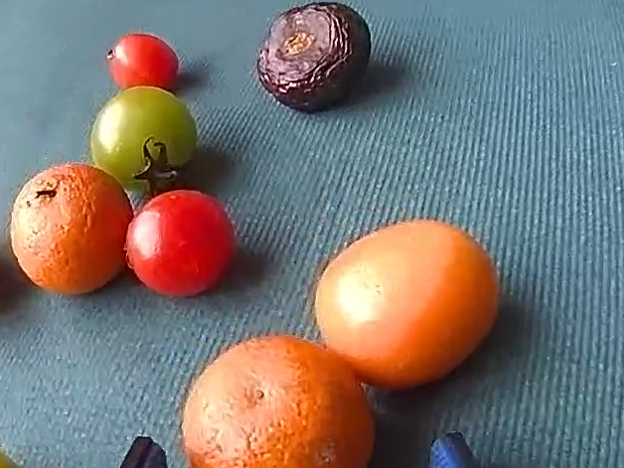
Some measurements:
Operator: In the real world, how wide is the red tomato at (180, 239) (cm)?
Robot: 2.9 centimetres
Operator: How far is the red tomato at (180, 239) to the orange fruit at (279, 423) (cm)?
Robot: 6.5 centimetres
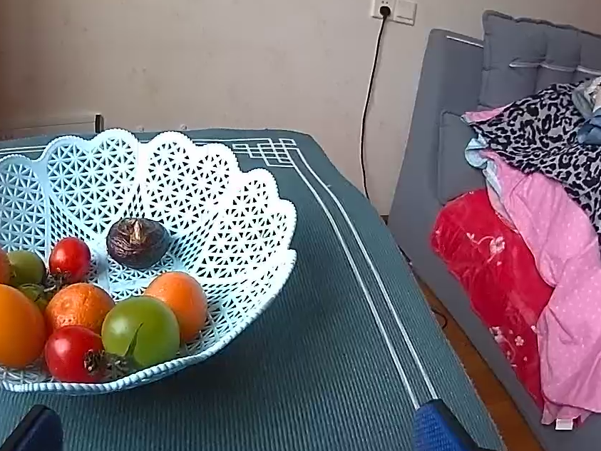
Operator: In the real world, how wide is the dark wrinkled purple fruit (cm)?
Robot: 3.8 centimetres
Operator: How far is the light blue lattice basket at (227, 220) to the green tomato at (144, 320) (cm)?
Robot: 12.0 centimetres
